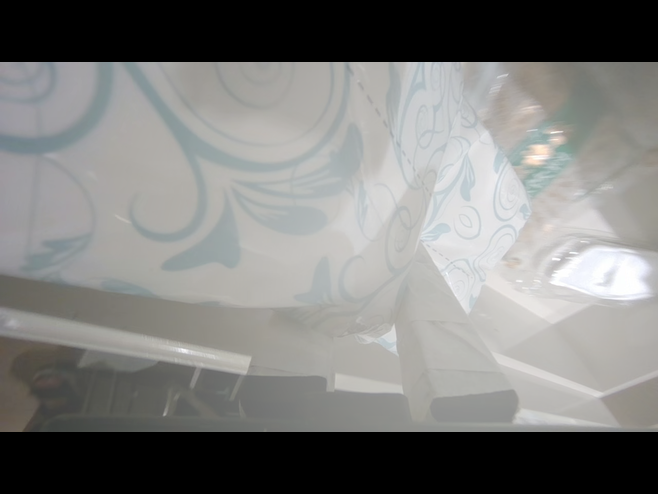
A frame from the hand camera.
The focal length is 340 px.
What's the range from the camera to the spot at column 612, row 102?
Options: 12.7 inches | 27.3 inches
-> 12.7 inches
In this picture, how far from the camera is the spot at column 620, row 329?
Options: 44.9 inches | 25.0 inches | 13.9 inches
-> 25.0 inches
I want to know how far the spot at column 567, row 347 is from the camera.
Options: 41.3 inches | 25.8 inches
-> 25.8 inches
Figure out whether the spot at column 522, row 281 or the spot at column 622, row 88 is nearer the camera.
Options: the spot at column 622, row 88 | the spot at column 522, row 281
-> the spot at column 622, row 88
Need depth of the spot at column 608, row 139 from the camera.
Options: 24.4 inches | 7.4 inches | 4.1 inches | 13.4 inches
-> 13.4 inches
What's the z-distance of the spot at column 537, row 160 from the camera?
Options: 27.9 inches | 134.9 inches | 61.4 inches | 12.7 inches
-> 12.7 inches
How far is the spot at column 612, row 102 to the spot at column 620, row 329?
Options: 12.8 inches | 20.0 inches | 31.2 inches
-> 20.0 inches
